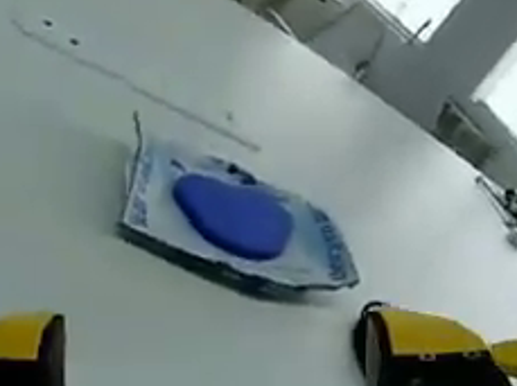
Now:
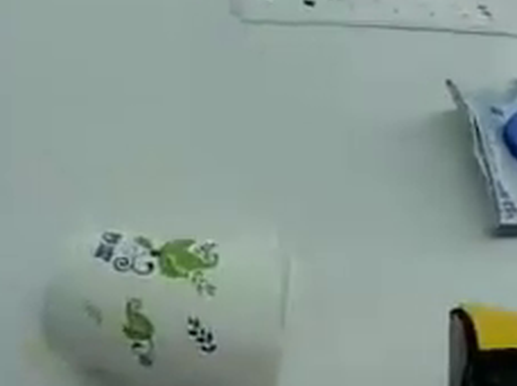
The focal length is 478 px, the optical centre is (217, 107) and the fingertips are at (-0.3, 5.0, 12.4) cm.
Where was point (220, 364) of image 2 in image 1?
out of view
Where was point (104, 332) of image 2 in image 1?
out of view
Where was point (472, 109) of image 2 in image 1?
[149, 147]
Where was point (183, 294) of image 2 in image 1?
out of view
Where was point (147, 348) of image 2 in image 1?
out of view
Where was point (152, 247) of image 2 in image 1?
out of view
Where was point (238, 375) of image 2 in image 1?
out of view
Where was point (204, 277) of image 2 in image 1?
out of view
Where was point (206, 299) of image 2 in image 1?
out of view
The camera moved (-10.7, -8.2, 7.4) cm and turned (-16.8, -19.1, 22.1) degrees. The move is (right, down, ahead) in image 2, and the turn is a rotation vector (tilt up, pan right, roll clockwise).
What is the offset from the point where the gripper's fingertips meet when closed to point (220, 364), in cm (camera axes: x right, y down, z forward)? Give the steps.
Match in image 1: out of view, so can't triangulate
Depth by eye ~ 13.2 cm
Right of the camera ~ 0.1 cm
Down from the camera ~ 7.9 cm
From the fingertips = (right, down, depth) - fingertips = (0.1, 7.9, 13.2) - (-0.3, 5.0, 12.4) = (0.4, 2.9, 0.8) cm
Would the fingertips close on that exact spot? no
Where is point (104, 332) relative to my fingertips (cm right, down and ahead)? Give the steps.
Match in image 1: out of view, so can't triangulate
Depth by eye ~ 14.0 cm
Right of the camera ~ -3.7 cm
Down from the camera ~ 7.3 cm
From the fingertips = (right, down, depth) - fingertips = (-3.7, 7.3, 14.0) - (-0.3, 5.0, 12.4) = (-3.4, 2.3, 1.6) cm
Would the fingertips close on that exact spot? no
